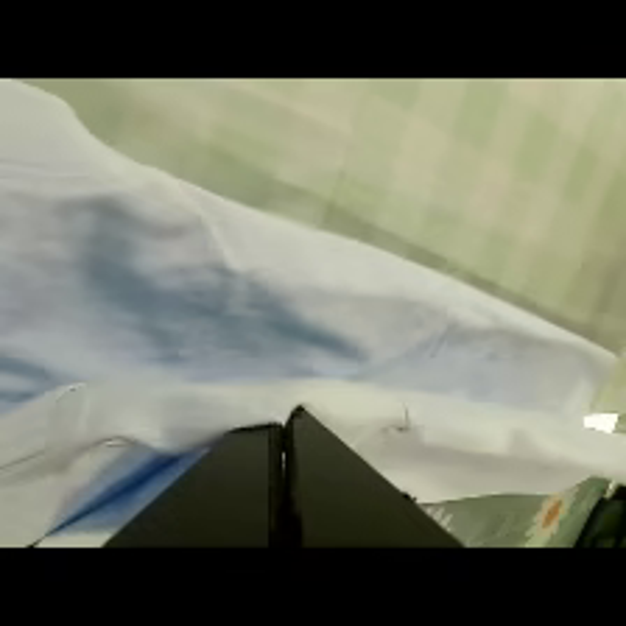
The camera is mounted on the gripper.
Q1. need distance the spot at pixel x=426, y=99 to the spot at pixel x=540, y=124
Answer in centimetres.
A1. 12.4

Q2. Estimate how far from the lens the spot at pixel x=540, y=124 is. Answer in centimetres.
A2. 43.4

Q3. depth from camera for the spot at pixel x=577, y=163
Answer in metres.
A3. 0.483

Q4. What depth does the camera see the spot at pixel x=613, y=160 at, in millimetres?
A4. 520

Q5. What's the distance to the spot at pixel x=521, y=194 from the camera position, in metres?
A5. 0.450

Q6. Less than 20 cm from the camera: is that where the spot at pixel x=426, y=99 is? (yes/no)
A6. no

